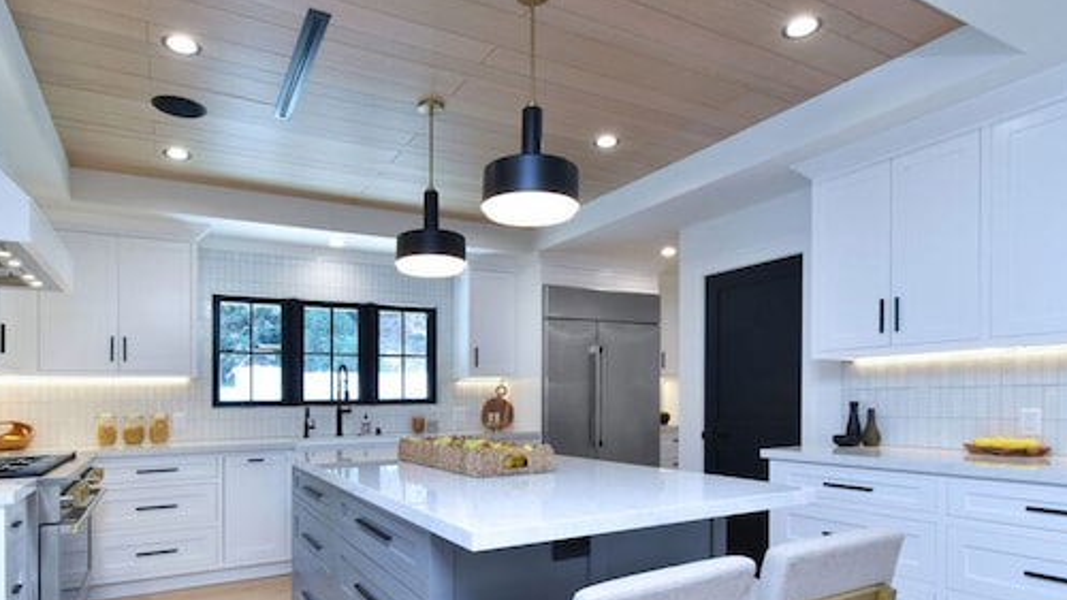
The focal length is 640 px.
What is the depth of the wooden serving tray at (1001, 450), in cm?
262.5
